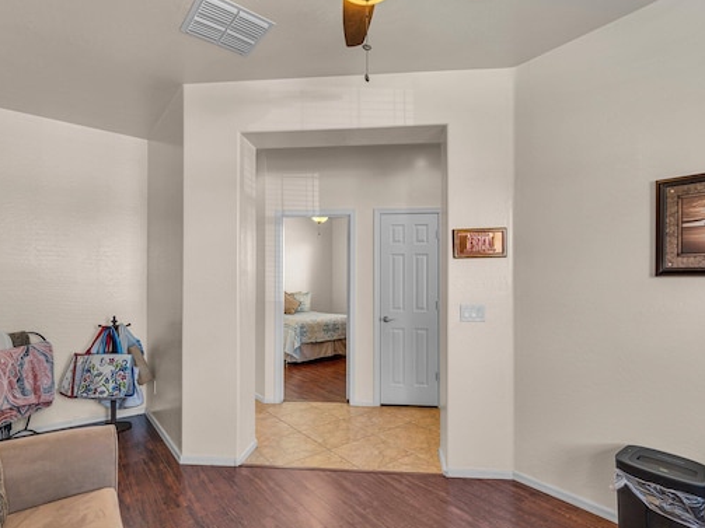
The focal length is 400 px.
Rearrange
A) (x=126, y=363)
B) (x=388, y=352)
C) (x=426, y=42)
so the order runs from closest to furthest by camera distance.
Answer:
1. (x=426, y=42)
2. (x=126, y=363)
3. (x=388, y=352)

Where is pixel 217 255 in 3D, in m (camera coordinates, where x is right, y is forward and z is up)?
(-0.95, 2.89, 0.06)

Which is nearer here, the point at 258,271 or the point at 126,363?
the point at 126,363

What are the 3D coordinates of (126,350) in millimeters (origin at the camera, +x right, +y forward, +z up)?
(-1995, 3586, -774)

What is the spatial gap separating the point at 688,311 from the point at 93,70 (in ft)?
12.5

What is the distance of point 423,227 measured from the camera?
13.8 ft

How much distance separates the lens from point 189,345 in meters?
2.90

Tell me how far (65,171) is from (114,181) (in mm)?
375

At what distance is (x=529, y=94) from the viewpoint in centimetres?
260

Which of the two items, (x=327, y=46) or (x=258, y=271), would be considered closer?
(x=327, y=46)

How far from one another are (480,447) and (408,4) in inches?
105

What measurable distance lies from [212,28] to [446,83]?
1.48m

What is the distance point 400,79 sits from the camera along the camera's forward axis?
9.14ft

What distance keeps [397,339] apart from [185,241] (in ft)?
7.61

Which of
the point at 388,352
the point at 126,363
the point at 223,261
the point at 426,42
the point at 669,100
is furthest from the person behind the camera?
the point at 388,352

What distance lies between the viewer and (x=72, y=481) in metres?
1.69

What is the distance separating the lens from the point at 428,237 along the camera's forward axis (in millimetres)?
4189

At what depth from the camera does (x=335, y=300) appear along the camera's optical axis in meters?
7.63

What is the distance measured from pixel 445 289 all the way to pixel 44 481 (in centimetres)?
234

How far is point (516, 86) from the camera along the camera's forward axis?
2665mm

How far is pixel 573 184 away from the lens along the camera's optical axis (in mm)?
2379

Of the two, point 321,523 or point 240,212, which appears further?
point 240,212

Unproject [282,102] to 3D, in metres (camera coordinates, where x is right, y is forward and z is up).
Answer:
(-0.49, 2.91, 1.14)
